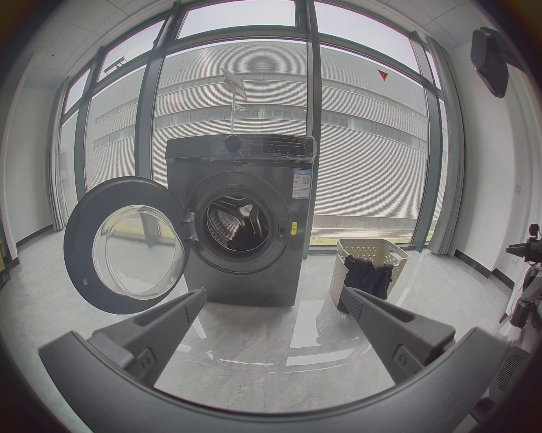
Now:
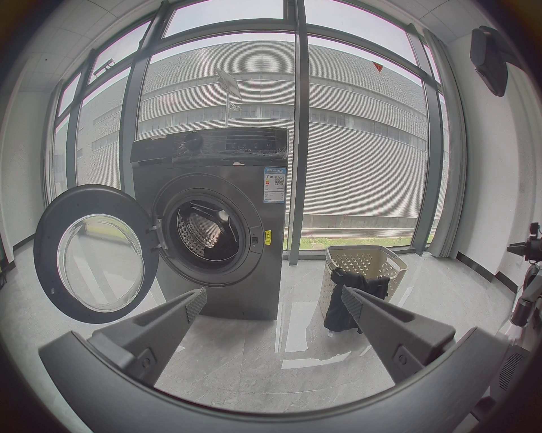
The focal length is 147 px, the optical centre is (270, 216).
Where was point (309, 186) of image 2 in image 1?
[319, 186]
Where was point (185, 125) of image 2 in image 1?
[202, 125]
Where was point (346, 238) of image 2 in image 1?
[351, 235]
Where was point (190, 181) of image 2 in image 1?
[227, 178]
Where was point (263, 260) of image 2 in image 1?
[288, 249]
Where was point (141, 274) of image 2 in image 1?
[179, 262]
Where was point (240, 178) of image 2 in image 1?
[273, 177]
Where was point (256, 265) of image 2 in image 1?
[281, 253]
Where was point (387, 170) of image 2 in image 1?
[389, 172]
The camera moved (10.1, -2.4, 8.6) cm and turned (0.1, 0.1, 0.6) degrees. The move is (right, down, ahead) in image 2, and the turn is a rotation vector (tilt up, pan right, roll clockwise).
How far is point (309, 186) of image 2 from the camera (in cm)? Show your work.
In image 1: (319, 186)
Lens distortion: small
Without the rotation = (319, 186) rotated by (-0.1, -0.1, -0.6) degrees = (318, 186)
Parallax in x = 318 - 309 = 9 px, too small to triangulate
Depth by eye ≈ 109.2 cm
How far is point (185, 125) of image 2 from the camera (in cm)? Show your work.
In image 1: (202, 125)
Lens distortion: too large to triangulate
Depth by eye ≈ 94.7 cm
